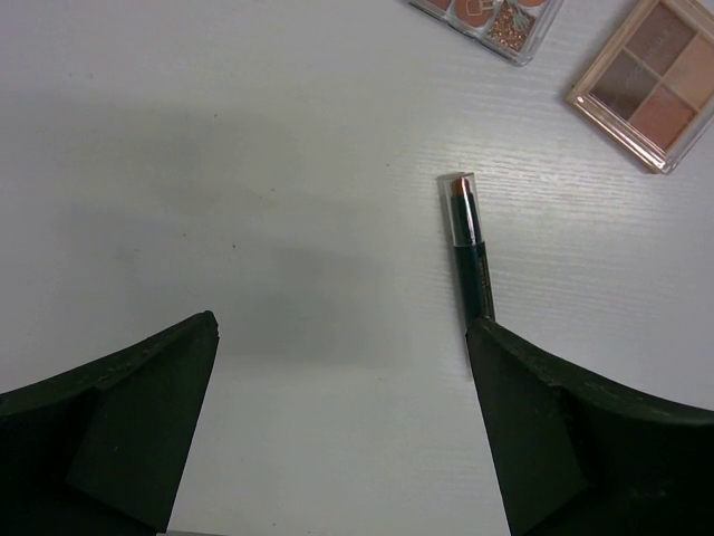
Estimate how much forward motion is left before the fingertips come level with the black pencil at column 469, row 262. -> About 6.8 cm
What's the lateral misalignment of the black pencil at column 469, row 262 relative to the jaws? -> 6.4 cm right
